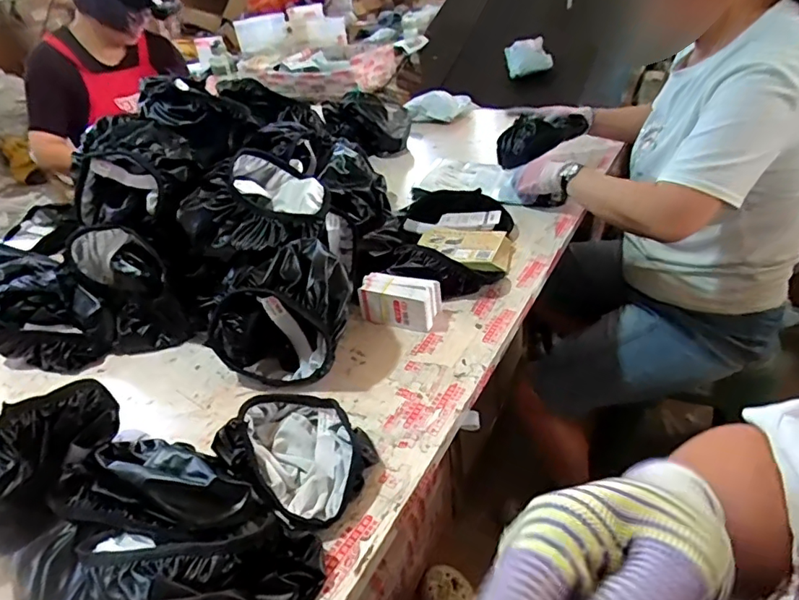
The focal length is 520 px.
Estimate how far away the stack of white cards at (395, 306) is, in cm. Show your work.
Opposite edges: (358, 296), (441, 308)
Real size ≈ 12.1 cm
Size in pixels = √((441 − 358)² + (308 − 296)²) = 84 px
Distance = focal length × real size ÷ size in pixels = 520 × 12.1 ÷ 84 = 74.9 cm
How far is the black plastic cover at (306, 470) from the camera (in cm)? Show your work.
Opposite edges: (245, 401), (352, 500)
Real size ≈ 15.0 cm
Size in pixels = √((352 − 245)² + (500 − 401)²) = 146 px
Distance = focal length × real size ÷ size in pixels = 520 × 15.0 ÷ 146 = 53.4 cm
